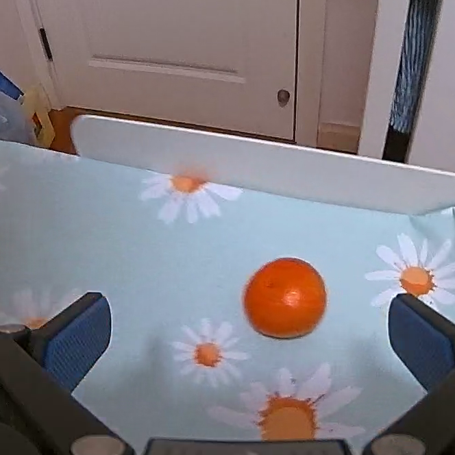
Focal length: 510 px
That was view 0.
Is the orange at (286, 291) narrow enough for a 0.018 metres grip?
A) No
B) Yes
A
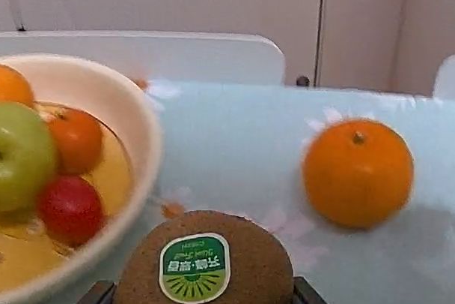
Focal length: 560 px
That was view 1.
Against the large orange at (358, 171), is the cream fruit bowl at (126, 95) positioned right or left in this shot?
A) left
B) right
A
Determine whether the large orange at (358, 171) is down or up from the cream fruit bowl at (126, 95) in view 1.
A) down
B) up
A
